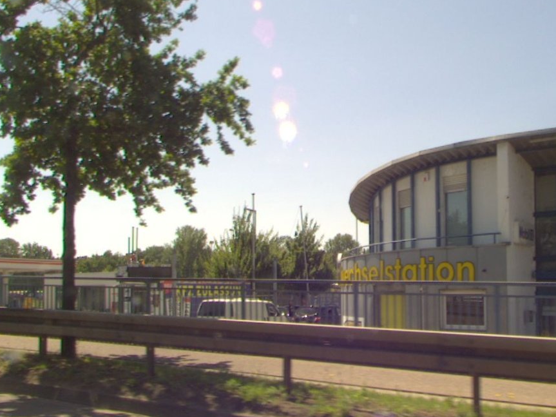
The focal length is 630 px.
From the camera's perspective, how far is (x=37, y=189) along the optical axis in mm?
10947

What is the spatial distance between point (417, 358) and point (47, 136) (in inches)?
228

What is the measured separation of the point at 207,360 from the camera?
962 centimetres

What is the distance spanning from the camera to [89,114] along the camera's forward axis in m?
8.99

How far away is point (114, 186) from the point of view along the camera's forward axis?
1184 centimetres

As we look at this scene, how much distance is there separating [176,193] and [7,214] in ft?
8.54

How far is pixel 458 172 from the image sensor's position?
64.4 ft

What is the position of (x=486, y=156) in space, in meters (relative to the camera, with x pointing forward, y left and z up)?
(18.94, -6.34, 1.52)

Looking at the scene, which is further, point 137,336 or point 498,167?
point 498,167

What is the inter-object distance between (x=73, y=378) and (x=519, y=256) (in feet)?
47.0

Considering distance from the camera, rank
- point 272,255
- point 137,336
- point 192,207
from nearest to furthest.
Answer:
point 137,336
point 192,207
point 272,255

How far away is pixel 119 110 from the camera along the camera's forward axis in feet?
30.8

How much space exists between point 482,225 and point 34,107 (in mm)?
13759

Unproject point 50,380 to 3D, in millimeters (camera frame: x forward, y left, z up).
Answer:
(7373, 2595, -1905)

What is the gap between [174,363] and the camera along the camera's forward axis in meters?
9.39

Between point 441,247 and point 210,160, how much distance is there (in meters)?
10.7

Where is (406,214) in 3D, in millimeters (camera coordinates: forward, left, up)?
(21751, -4500, -206)

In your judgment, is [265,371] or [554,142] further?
[554,142]

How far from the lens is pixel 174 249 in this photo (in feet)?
85.2

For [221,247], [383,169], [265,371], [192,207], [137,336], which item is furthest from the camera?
[221,247]

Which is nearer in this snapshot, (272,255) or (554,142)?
(554,142)

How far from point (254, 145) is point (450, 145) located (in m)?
11.1

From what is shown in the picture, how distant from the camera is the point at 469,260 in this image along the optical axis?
17.6 metres
